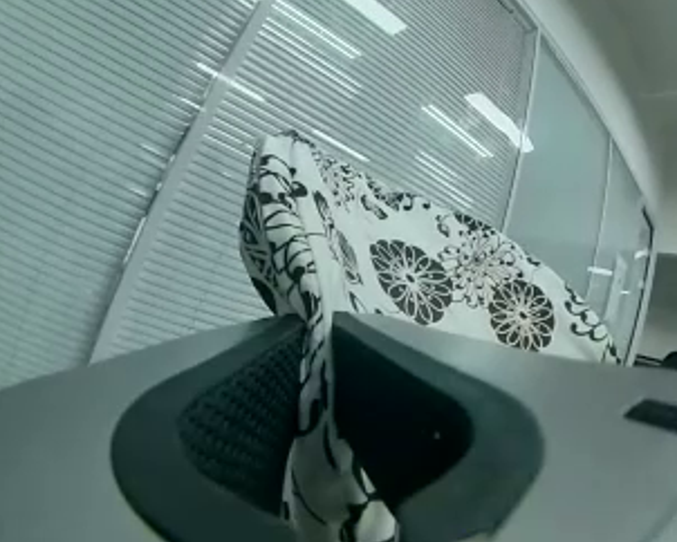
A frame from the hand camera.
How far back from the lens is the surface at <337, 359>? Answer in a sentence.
Its depth is about 10.5 cm.
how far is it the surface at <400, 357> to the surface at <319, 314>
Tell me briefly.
About 3.1 cm apart.
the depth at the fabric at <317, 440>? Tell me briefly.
Looks like 11.2 cm.
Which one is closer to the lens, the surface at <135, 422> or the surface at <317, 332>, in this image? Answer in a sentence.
It's the surface at <135, 422>.
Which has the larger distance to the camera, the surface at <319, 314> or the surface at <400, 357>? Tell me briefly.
The surface at <319, 314>, by depth.
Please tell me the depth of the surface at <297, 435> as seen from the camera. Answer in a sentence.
It's 11.2 cm away.
